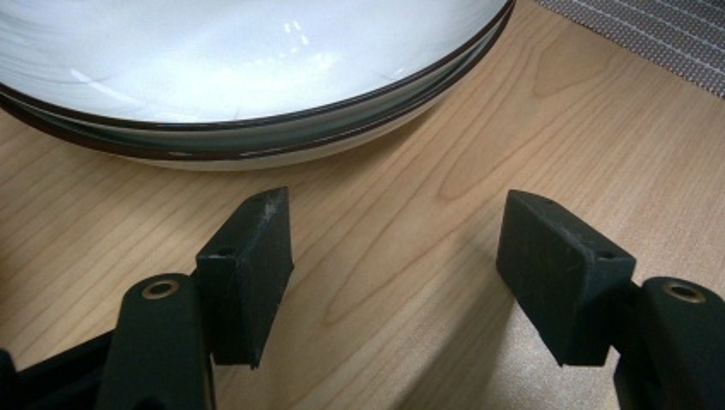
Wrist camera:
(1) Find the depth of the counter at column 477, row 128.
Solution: Around 12.8 centimeters
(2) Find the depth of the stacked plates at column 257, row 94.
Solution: Around 12.0 centimeters
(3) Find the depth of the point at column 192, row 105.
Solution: Around 11.6 centimeters
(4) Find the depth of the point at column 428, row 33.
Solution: Around 13.0 centimeters
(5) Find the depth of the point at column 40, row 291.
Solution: Around 10.1 centimeters
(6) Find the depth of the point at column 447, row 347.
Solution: Around 9.5 centimeters
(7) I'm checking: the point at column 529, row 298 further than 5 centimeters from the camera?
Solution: Yes
